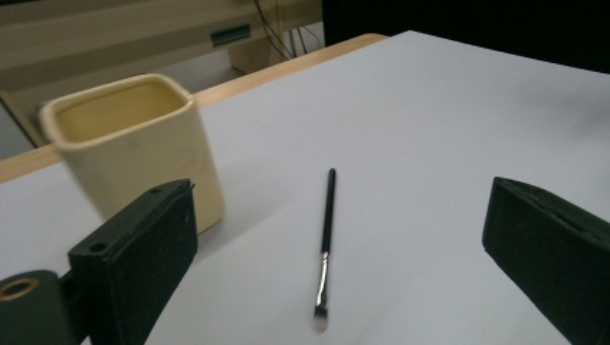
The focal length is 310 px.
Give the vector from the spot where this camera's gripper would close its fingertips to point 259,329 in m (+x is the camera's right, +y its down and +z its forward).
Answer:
(-0.039, 0.092, 0.082)

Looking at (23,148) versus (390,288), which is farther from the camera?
(23,148)

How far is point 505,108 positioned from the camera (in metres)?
0.396

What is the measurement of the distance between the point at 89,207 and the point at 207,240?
12.8 cm

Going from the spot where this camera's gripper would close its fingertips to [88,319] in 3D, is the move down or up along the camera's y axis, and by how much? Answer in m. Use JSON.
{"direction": "down", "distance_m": 0.021}

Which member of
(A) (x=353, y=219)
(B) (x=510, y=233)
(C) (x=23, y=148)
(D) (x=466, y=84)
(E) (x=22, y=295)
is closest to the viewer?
(E) (x=22, y=295)

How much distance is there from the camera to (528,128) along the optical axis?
0.357 metres

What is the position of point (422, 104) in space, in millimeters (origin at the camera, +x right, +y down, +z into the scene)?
(156, -90, 412)

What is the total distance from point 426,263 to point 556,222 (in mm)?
169

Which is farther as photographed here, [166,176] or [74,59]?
[74,59]

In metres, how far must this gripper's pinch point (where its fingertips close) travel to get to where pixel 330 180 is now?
0.183

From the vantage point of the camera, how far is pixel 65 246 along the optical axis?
25.2 cm

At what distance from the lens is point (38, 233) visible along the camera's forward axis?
26.4 cm

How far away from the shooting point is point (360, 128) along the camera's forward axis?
1.220 ft

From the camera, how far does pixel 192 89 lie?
1912 mm

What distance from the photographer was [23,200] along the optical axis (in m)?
0.296

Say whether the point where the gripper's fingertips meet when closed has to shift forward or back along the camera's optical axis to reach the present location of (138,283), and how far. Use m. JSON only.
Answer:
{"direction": "back", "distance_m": 0.048}

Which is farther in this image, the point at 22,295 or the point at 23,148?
the point at 23,148

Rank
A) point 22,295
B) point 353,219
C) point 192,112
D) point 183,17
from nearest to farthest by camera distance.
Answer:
point 22,295 < point 192,112 < point 353,219 < point 183,17

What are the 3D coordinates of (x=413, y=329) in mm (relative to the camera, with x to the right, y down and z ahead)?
(67, 97, 190)

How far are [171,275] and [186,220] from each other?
1.5 centimetres

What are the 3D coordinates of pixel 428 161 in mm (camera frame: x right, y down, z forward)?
(127, -10, 318)

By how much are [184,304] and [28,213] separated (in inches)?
7.62

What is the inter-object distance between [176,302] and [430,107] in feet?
1.194

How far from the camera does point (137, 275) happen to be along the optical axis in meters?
0.064

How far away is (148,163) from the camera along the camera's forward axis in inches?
7.57

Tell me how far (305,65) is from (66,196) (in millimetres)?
431
